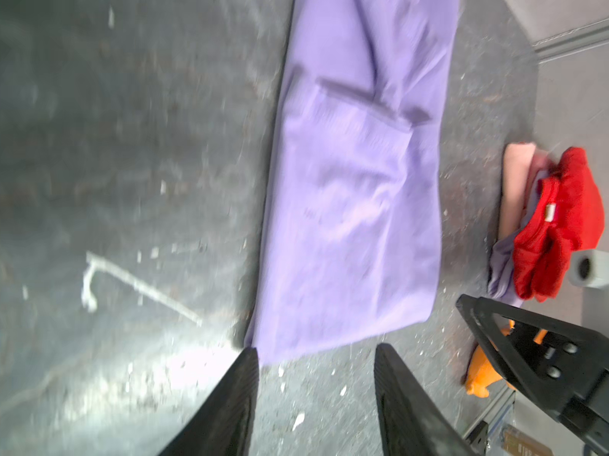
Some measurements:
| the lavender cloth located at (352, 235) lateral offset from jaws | right by 1.3 inches |
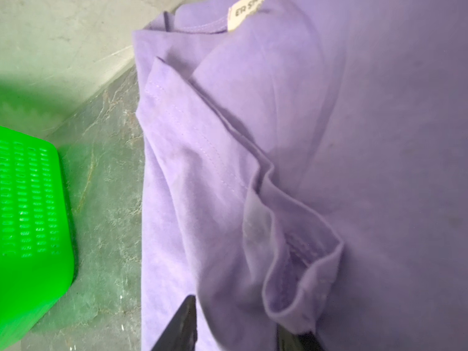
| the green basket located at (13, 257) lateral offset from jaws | left by 8.2 inches |
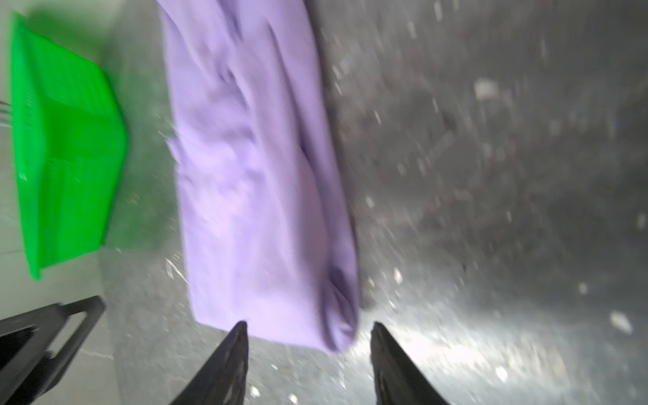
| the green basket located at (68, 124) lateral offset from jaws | left by 12.1 inches |
